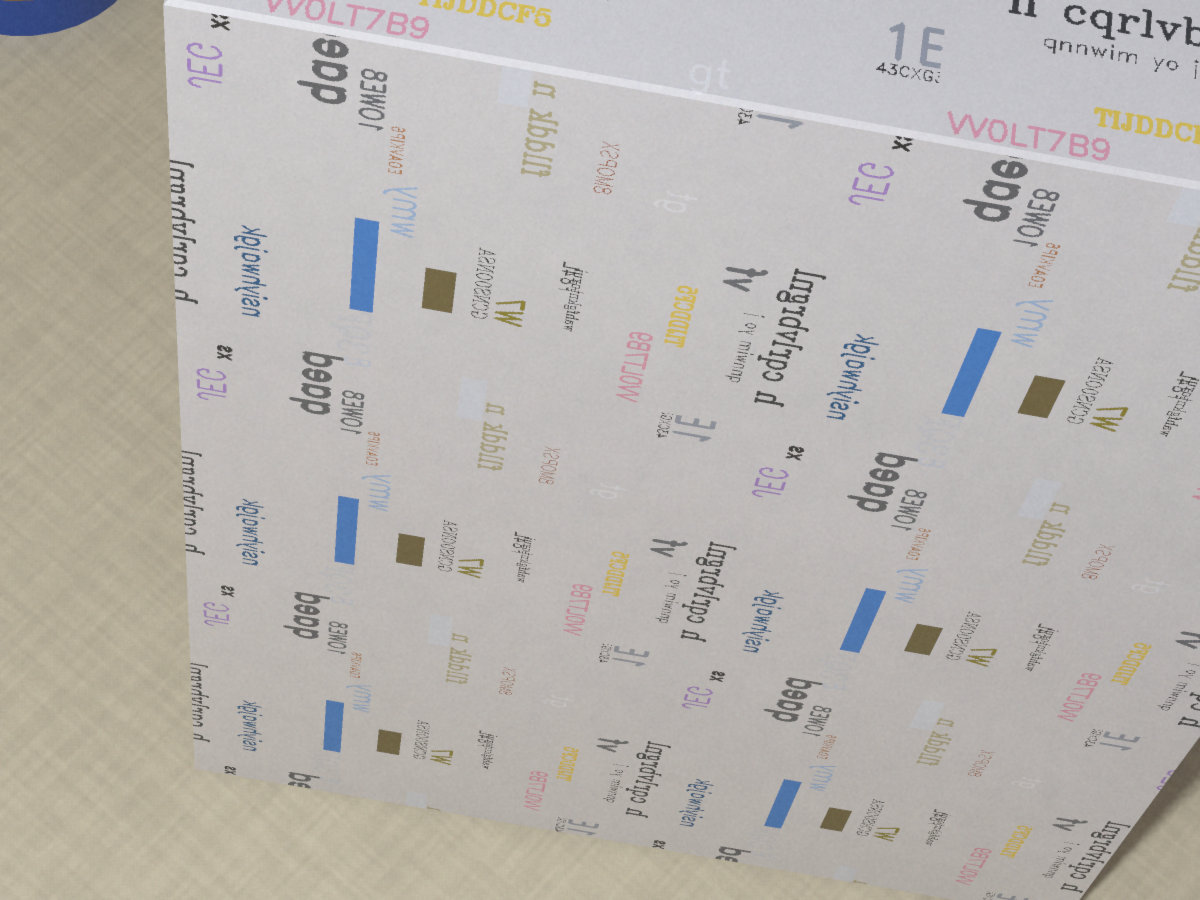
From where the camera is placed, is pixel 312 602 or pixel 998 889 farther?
pixel 998 889

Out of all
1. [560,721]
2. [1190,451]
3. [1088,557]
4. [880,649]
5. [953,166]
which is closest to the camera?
[953,166]

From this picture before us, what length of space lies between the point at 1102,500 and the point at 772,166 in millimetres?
105

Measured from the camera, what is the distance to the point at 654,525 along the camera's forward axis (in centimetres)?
54.2

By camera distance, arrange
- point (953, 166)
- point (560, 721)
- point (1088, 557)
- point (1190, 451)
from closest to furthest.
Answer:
point (953, 166), point (1190, 451), point (1088, 557), point (560, 721)

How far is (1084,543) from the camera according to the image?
524mm

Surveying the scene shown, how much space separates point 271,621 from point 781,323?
0.166m

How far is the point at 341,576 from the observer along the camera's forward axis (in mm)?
579

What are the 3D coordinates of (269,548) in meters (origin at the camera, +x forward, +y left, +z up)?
(0.573, 0.061, -0.018)

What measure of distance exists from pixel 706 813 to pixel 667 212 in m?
0.236

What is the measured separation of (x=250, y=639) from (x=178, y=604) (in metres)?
0.089

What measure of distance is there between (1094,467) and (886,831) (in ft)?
0.565

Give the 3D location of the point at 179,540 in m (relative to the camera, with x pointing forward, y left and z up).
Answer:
(0.704, 0.095, -0.021)

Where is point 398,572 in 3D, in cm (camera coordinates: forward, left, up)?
(57.4, 3.7, -2.3)

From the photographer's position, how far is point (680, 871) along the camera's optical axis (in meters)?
0.680

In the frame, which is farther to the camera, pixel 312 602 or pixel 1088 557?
pixel 312 602

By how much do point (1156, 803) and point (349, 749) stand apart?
18.4cm

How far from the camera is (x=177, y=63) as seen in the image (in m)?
0.435

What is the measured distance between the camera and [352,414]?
0.521 m

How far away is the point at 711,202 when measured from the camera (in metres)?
0.447

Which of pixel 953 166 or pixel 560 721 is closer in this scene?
pixel 953 166

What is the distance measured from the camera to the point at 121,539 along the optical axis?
70.3 cm

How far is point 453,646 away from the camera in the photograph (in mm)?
600
